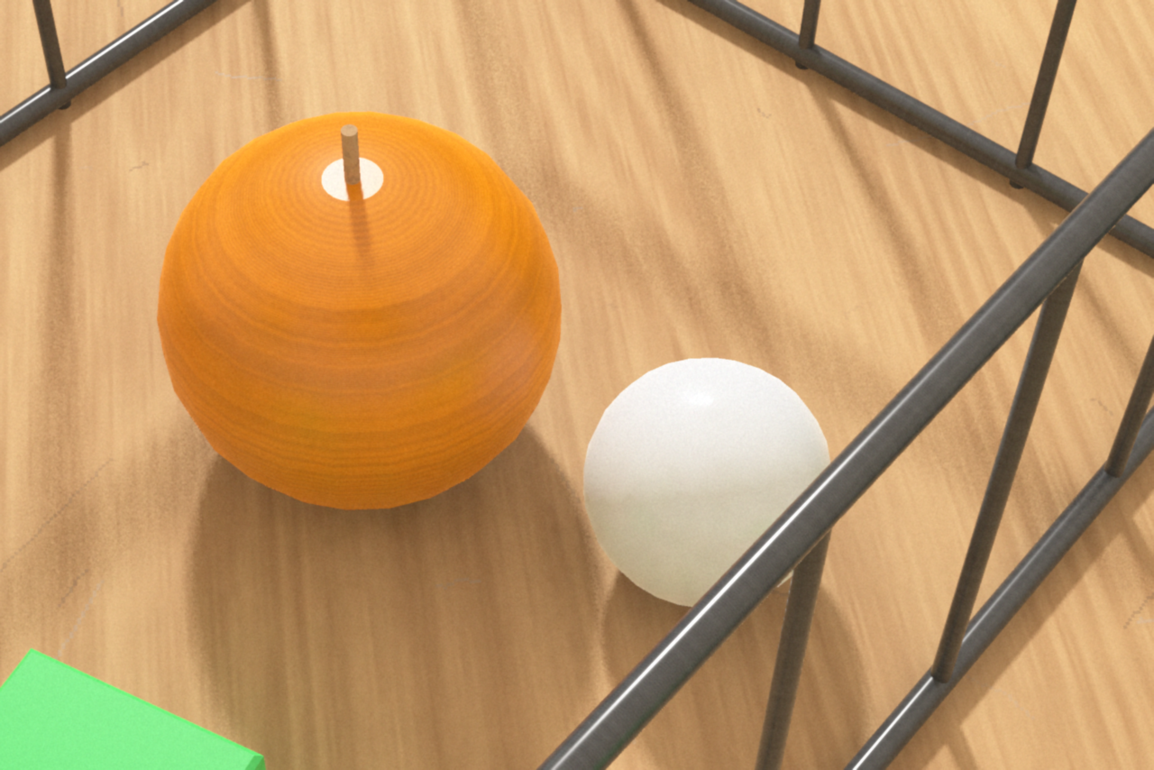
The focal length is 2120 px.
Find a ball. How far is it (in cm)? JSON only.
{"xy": [696, 472], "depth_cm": 31.9}
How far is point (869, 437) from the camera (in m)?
0.232
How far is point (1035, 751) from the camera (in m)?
0.332
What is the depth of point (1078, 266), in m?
0.258
